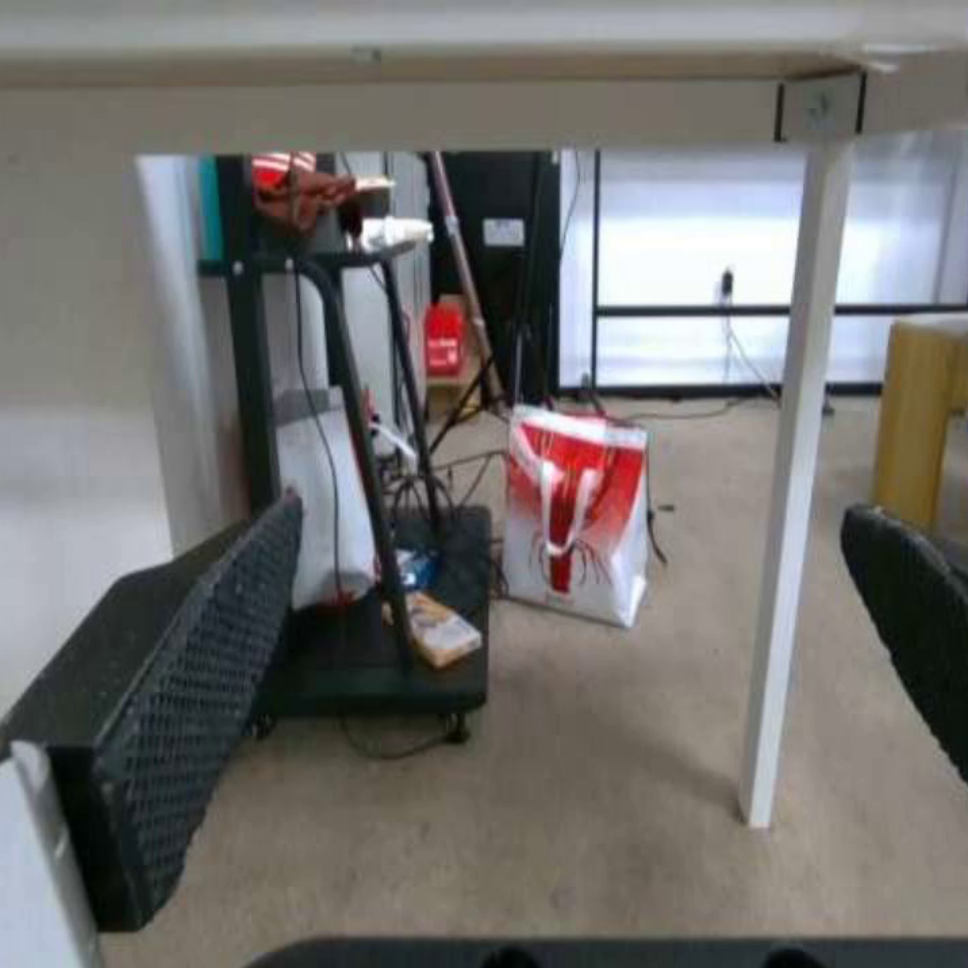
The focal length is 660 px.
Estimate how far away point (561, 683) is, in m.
1.188
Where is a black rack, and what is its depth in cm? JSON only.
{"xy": [346, 664], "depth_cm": 108.6}
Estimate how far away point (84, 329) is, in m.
0.818
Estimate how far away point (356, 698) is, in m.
1.023
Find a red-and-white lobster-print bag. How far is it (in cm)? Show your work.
Pixel: (576, 468)
Edge pixels: (506, 513), (645, 519)
Size in pixels = √((645 − 506)² + (519 − 513)²) = 139 px
Real size ≈ 28.6 cm
Depth = focal length × real size ÷ size in pixels = 660 × 28.6 ÷ 139 = 135.8 cm
